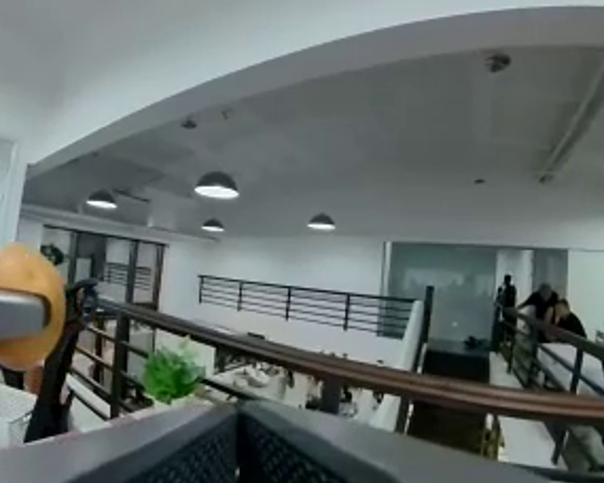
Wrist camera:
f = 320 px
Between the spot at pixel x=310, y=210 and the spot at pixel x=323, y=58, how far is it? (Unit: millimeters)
5866
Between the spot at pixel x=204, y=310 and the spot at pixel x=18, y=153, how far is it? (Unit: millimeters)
6591
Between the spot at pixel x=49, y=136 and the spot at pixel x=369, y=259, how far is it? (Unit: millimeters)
6218
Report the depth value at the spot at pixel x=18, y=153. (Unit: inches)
94.4
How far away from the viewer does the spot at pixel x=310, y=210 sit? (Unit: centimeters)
711.3
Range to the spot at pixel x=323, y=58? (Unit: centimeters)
124.8
